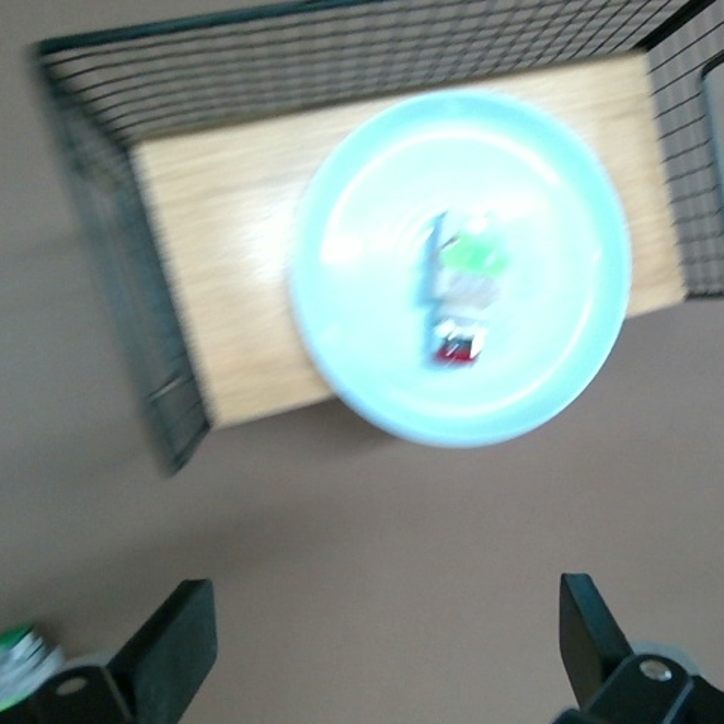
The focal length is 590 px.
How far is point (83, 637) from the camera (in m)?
0.46
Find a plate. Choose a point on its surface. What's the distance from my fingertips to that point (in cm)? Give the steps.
Where the fingertips would meet: pixel (391, 589), depth ≈ 16.4 cm
Plate: pixel (448, 150), depth ≈ 31.2 cm
Forward = object depth − fingertip depth = 31.2 − 16.4 = 14.8 cm
Right of the fingertips ≈ 2.1 cm
Down from the fingertips ≈ -17.9 cm
Distance = √(forward² + right² + down²) = √(14.8² + 2.1² + (-17.9)²) = 23.3 cm
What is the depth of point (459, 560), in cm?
52.4
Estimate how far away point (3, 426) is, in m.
0.43
